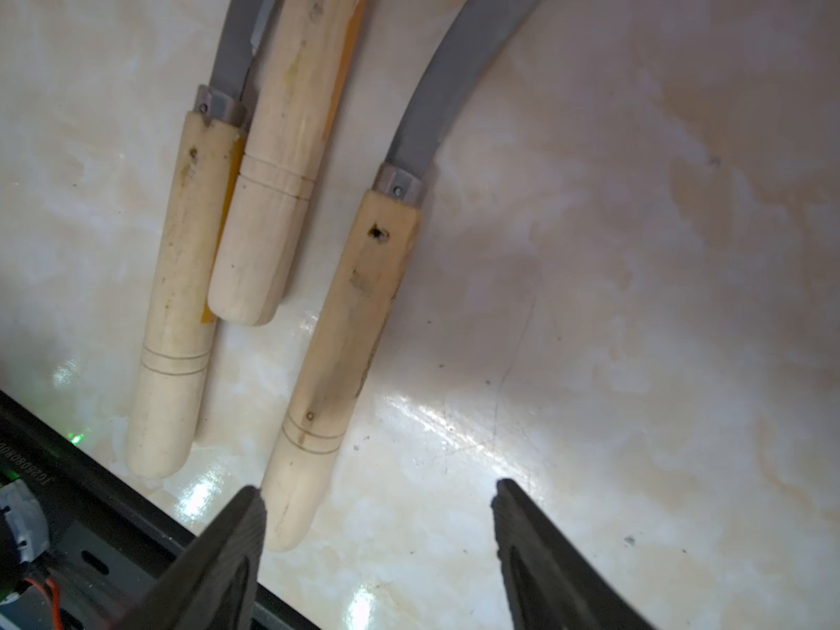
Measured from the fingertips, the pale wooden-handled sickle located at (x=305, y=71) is 11.7 cm away.
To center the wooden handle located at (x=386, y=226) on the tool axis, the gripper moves 0.1 cm right and 6.0 cm up.
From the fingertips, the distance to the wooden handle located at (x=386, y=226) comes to 7.4 cm.
